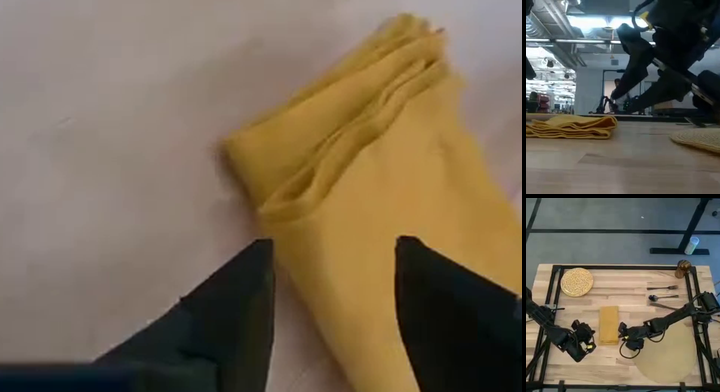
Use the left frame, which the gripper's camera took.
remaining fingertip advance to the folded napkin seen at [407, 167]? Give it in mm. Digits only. 61
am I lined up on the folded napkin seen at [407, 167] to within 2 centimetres no
